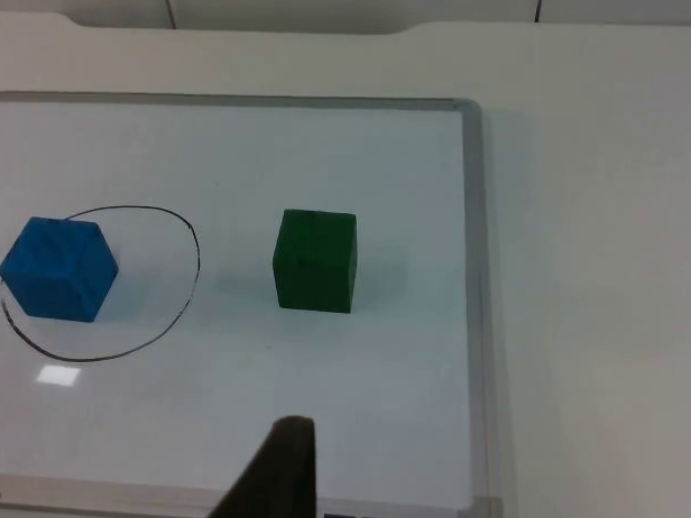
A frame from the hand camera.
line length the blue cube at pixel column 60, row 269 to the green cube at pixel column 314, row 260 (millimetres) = 163
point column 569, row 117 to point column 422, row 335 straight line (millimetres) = 272
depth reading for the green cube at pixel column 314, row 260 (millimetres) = 433
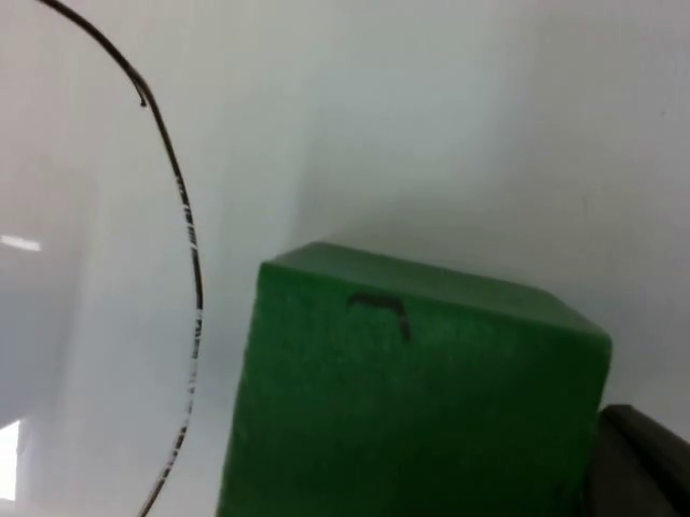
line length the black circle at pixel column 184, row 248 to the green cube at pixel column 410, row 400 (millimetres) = 75
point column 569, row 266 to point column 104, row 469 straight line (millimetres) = 116
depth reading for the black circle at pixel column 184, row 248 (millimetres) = 149
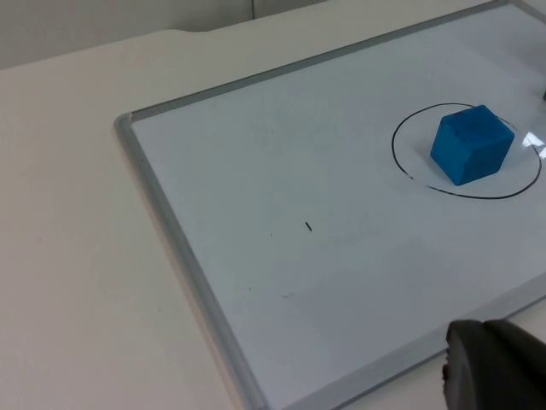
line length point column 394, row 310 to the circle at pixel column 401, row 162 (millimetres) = 175
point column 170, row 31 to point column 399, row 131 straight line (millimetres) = 357
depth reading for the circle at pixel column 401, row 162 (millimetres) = 538
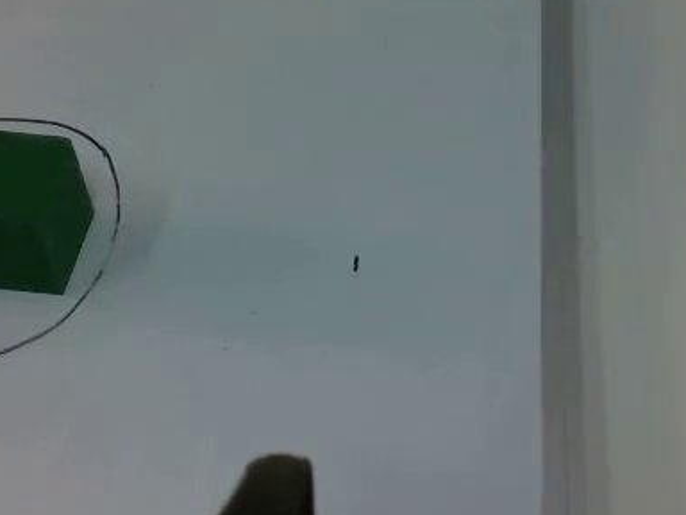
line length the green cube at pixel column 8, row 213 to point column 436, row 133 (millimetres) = 208
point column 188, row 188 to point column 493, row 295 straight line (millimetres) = 154
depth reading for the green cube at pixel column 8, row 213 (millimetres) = 442
